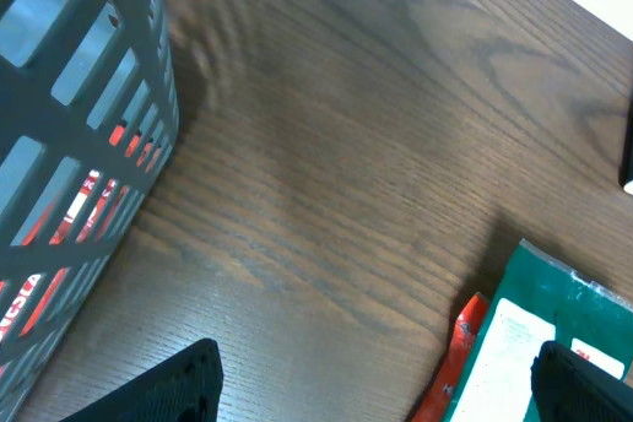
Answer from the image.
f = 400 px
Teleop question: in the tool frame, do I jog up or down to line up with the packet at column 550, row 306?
It's down.
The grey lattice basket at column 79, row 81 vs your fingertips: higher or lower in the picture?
The grey lattice basket at column 79, row 81 is higher in the picture.
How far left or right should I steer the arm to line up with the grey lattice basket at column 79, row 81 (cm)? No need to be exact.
Approximately 7 centimetres left.
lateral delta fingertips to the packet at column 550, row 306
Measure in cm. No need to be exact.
Close to 13 centimetres right.
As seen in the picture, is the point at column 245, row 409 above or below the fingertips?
The point at column 245, row 409 appears below the fingertips in the picture.
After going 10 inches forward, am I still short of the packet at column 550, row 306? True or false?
false
